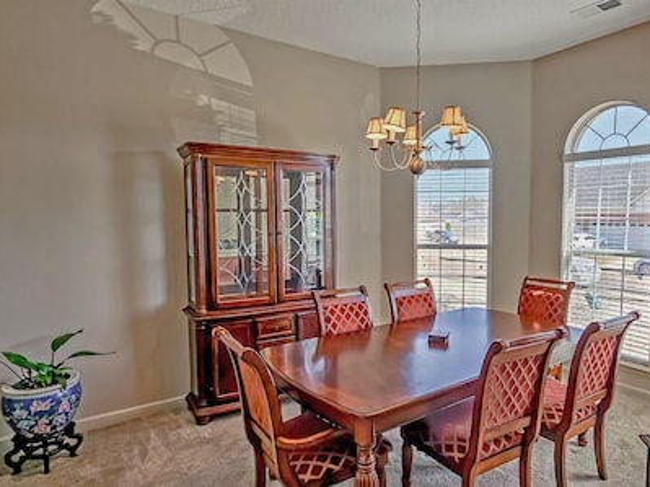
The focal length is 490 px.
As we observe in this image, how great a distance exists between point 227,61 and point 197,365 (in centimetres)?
236

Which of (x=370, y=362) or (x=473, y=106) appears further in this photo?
(x=473, y=106)

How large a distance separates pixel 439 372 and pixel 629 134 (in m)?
2.85

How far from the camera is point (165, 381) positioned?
3.89 meters

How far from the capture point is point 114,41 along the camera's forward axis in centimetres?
357

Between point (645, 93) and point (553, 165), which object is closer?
point (645, 93)

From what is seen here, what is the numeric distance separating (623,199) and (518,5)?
1785mm

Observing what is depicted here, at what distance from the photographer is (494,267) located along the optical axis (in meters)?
4.62

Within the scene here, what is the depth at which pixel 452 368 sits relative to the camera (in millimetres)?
2297

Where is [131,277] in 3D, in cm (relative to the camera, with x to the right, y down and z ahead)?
(-138, 25, 373)

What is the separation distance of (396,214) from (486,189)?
0.92m

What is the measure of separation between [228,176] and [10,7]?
1.62 m

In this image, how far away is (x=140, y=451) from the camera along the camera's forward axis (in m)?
3.24

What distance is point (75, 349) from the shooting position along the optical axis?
3602 mm

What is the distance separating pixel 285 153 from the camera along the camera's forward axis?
3.75m

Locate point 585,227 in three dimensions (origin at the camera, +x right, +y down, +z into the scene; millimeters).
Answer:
(2311, -145, 4072)

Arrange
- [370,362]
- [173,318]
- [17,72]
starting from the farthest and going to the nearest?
[173,318] → [17,72] → [370,362]

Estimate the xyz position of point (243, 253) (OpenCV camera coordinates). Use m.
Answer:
(-0.59, 0.07, 3.75)

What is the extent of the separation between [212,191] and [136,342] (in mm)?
1269

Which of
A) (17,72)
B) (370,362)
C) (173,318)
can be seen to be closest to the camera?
(370,362)

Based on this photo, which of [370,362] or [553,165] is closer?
[370,362]

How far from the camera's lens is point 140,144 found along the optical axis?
3701mm

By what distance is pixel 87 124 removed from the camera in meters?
3.52
